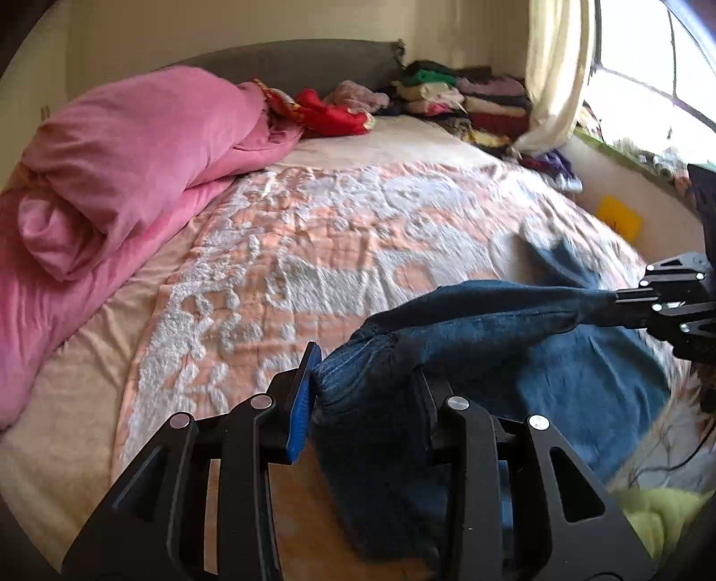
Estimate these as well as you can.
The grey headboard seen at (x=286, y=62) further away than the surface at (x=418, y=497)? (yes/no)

yes

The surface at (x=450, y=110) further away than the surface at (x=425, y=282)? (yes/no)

yes

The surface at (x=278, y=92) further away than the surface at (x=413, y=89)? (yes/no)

no

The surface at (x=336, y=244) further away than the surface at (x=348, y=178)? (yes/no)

no

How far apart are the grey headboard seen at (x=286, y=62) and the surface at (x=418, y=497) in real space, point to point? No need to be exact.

2.09 m

